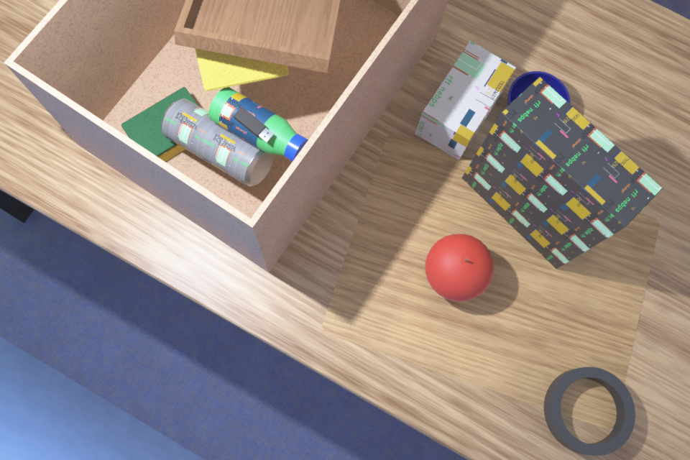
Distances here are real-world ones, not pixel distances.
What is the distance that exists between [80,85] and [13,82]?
16.6cm

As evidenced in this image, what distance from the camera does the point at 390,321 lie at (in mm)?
860

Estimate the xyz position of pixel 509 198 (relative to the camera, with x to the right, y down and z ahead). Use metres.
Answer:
(0.198, -0.038, 0.840)

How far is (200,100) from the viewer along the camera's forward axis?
36.30 inches

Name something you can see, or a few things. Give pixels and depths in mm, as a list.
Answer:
- box (464, 100): 861 mm

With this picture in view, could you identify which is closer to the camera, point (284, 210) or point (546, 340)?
point (284, 210)

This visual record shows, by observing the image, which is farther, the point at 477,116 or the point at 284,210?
the point at 477,116

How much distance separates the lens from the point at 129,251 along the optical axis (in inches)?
34.29

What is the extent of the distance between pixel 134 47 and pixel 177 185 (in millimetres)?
268

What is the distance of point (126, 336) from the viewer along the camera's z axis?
1436 millimetres

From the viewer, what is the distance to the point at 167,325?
1445mm

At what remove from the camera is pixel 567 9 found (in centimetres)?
98.0

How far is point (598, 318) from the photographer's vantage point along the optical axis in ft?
2.853

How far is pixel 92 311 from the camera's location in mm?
1447

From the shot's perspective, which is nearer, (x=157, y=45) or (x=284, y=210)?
(x=284, y=210)

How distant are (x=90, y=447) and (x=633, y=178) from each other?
0.753m

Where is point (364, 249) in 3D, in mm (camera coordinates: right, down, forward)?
(25, 25, 881)

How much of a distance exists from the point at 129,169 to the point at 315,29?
272 millimetres
